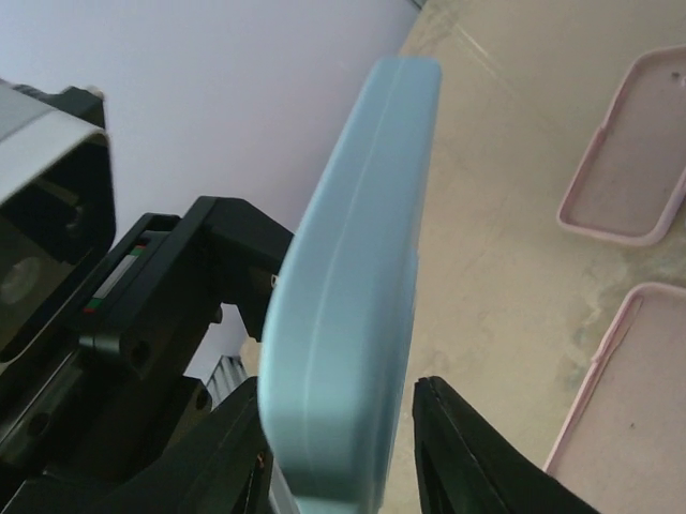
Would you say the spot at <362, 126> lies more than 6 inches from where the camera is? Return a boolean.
False
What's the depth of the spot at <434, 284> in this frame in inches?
16.6
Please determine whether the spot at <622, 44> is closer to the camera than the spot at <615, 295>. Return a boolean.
False
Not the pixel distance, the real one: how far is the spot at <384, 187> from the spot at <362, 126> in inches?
0.5
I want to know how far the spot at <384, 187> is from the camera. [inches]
2.4
